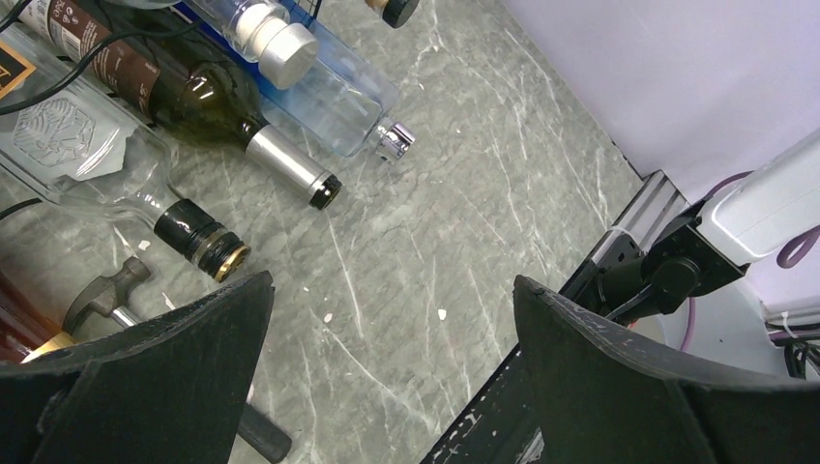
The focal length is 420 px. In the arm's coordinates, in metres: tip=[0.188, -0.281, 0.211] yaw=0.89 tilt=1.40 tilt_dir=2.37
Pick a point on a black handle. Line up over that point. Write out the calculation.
Black handle: at (260, 432)
Spot straight below the gripper: (278, 369)
Gap right in the picture: about -0.007 m
Gap up in the picture: about -0.043 m
Picture right, in the arm's axes = (cos(yaw), sin(yaw)) = (cos(0.89), sin(0.89)) = (0.629, 0.777)
Picture up, in the arm's axes = (-sin(yaw), cos(yaw)) = (-0.777, 0.629)
Move = gap right * picture right + gap up * picture up = -0.007 * (0.629, 0.777) + (-0.043) * (-0.777, 0.629) = (0.029, -0.032) m
Goal = tip + move = (0.188, -0.281) + (0.029, -0.032) = (0.217, -0.313) m
Distance to move = sqrt(0.029^2 + (-0.032)^2) = 0.043 m
Already lined up (within 0.02 m)? 0.043 >= 0.02, so no
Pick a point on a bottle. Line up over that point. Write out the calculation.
Bottle: at (80, 152)
Spot straight below the gripper: (278, 369)
Gap right in the picture: about -0.137 m
Gap up in the picture: about 0.087 m
Picture right, in the arm's axes = (cos(yaw), sin(yaw)) = (cos(0.89), sin(0.89)) = (0.629, 0.777)
Picture up, in the arm's axes = (-sin(yaw), cos(yaw)) = (-0.777, 0.629)
Move = gap right * picture right + gap up * picture up = -0.137 * (0.629, 0.777) + 0.087 * (-0.777, 0.629) = (-0.154, -0.052) m
Goal = tip + move = (0.188, -0.281) + (-0.154, -0.052) = (0.034, -0.333) m
Distance to move = sqrt((-0.154)^2 + (-0.052)^2) = 0.163 m
Already lined up (within 0.02 m)? 0.163 >= 0.02, so no
